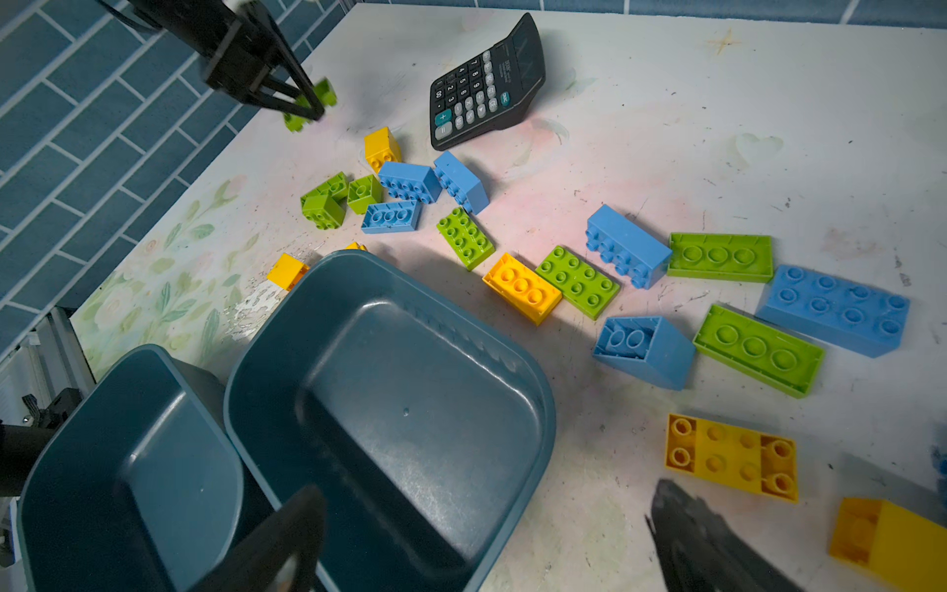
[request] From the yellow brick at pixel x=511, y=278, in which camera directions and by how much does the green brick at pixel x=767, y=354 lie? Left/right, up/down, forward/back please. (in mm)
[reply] 160 to the right, 52 down, 75 back
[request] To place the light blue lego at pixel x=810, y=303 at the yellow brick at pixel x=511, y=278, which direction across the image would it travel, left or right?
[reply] left
